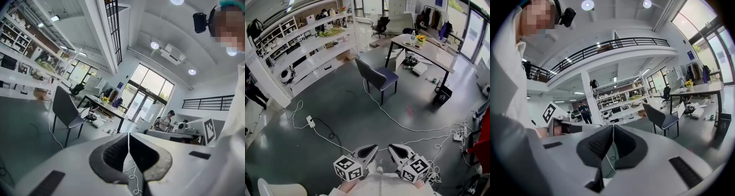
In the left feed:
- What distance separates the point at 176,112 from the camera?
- 443.5 cm.
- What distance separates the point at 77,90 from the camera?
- 351.0 cm.
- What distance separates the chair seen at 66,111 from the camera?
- 66.1 cm.
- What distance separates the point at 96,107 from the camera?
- 280.7 cm.
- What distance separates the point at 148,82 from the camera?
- 512.2 cm.
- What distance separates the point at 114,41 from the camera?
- 282.2 cm.
